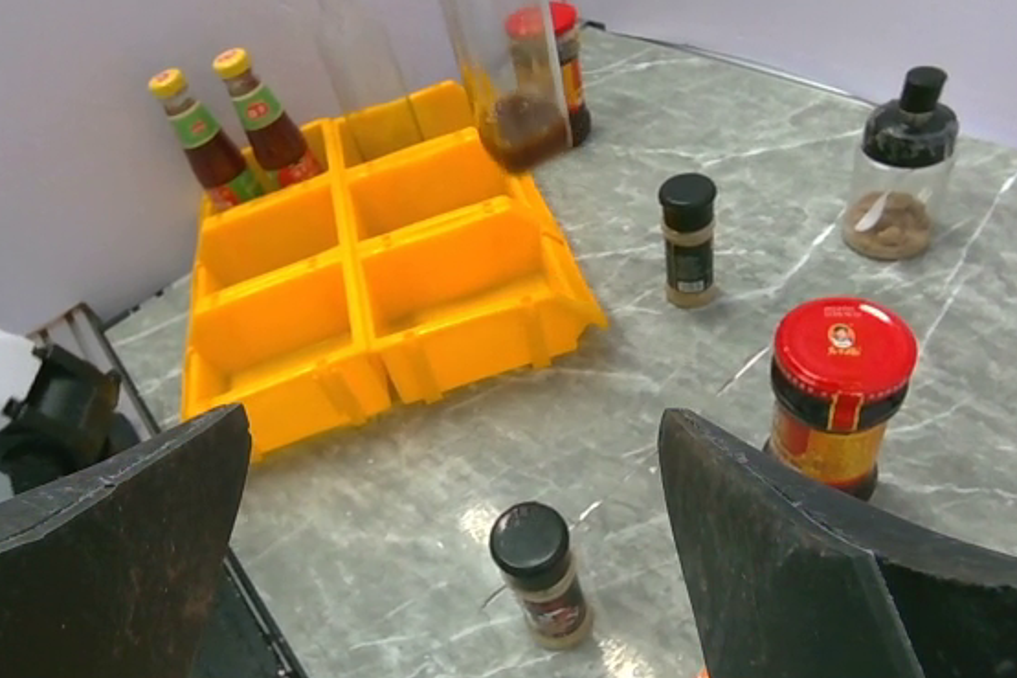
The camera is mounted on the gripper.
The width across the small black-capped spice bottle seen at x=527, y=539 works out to 0.03 m.
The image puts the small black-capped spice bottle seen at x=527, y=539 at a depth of 0.36 m.
